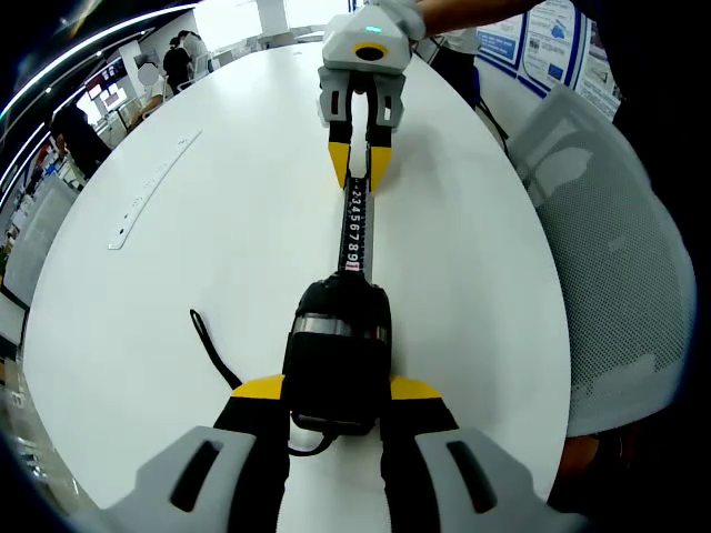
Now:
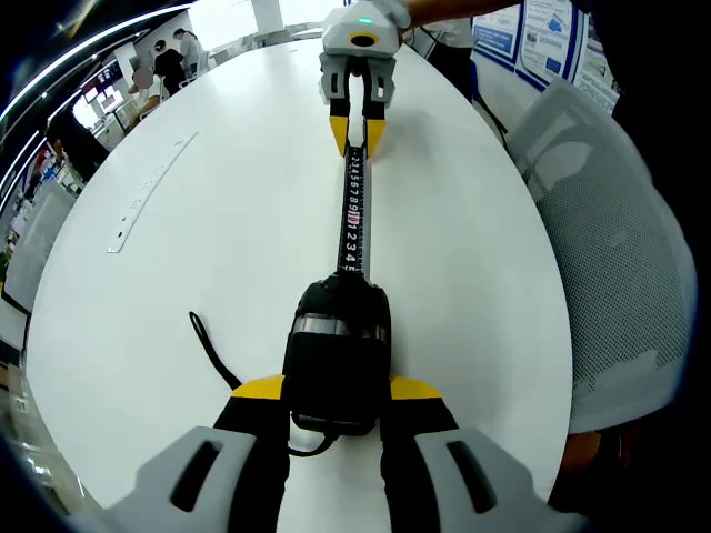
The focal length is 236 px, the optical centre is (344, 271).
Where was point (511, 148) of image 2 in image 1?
[512, 154]
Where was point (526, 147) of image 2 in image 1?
[526, 153]
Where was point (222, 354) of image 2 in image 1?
[223, 353]
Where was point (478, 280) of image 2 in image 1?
[477, 283]
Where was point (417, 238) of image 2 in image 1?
[418, 241]
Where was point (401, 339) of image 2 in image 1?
[401, 340]
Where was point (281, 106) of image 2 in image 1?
[284, 108]
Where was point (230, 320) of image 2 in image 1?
[231, 319]
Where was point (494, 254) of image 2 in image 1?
[494, 258]
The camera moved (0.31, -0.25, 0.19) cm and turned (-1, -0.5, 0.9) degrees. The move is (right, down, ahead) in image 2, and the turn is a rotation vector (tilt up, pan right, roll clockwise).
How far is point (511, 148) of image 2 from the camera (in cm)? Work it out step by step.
In image 1: (512, 154)
Lens distortion: too large to triangulate
Depth ≈ 30.9 cm
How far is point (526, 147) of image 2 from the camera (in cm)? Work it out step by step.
In image 1: (526, 153)
Lens distortion: too large to triangulate
Depth ≈ 27.7 cm
